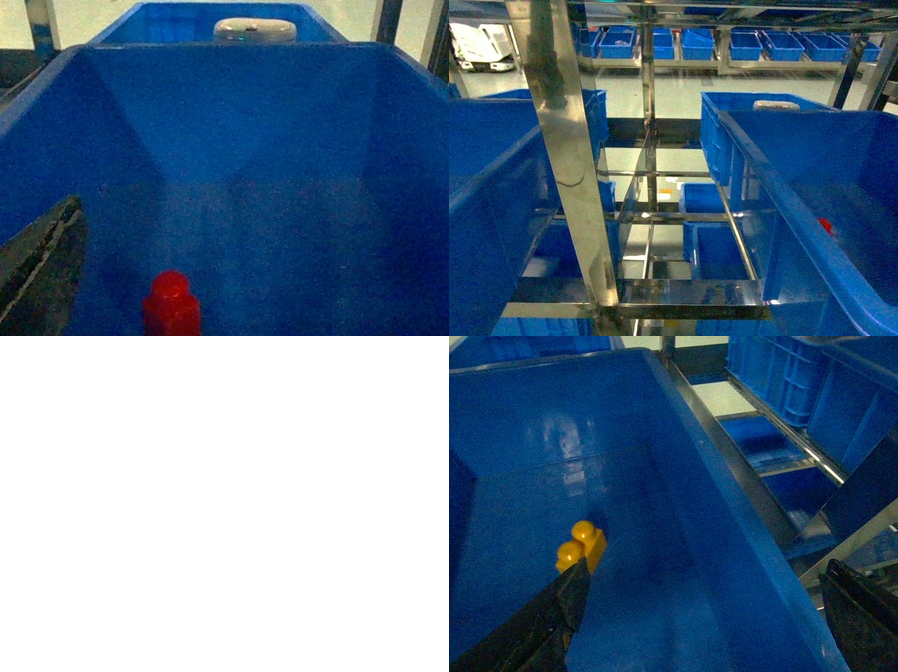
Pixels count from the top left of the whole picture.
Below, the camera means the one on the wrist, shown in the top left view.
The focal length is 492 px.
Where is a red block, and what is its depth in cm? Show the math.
Position in the image: (173, 314)
Endpoints: (144, 327), (198, 300)
Size in pixels = √((198 - 144)² + (327 - 300)²) = 60 px
Actual size ≈ 4.5 cm
Distance = focal length · actual size / size in pixels = 492 · 4.5 / 60 = 36.9 cm
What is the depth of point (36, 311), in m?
0.08
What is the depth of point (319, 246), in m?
0.48
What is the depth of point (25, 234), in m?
0.09
